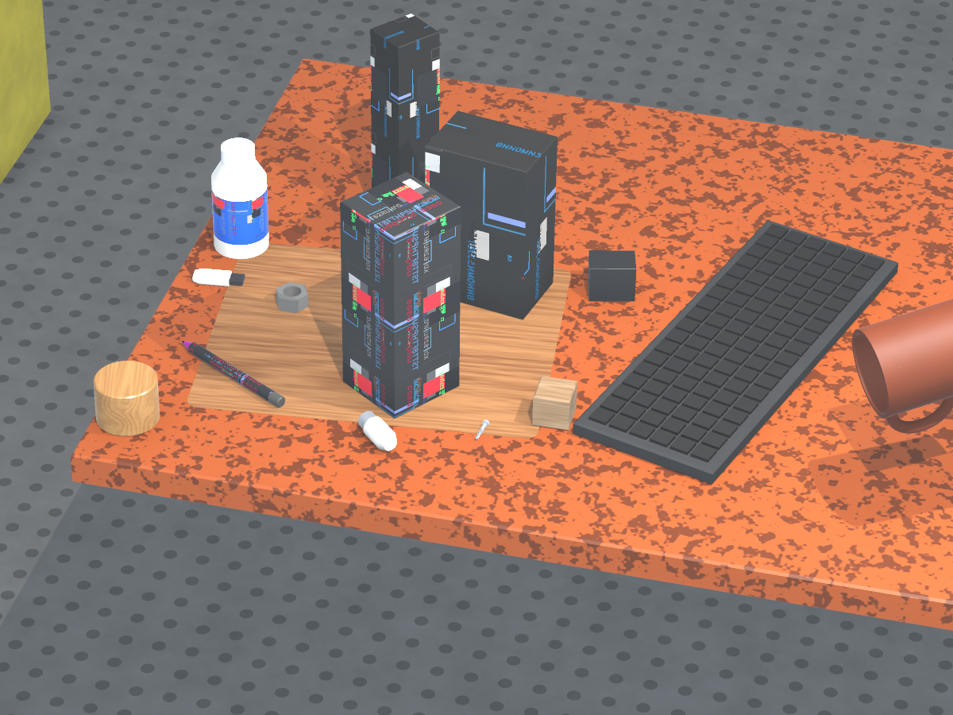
- What's the span of the box at x=400, y=294 along its longest direction?
- ~20 centimetres
- The cylinder — how wide is it in reality?
- ~5 centimetres
- Edge to edge, how wide is the box at x=400, y=294?
- ~10 centimetres
